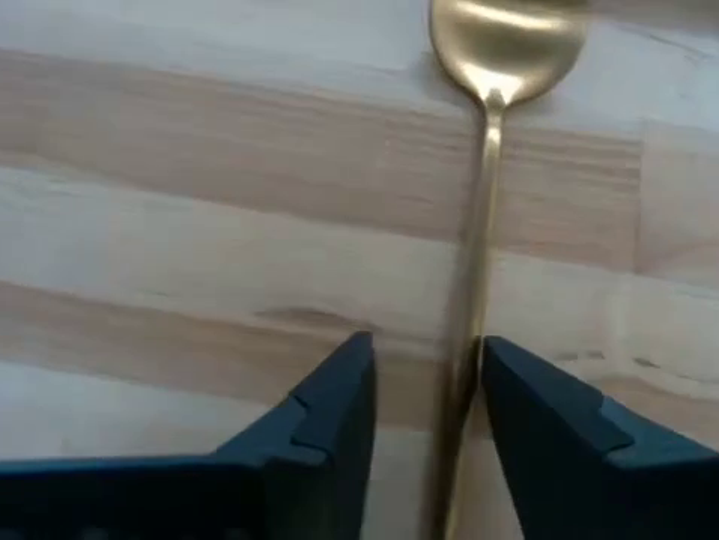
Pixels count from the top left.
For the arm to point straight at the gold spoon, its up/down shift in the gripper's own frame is 0.067 m up.
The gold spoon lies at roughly 0.121 m from the camera.
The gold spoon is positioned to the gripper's right.
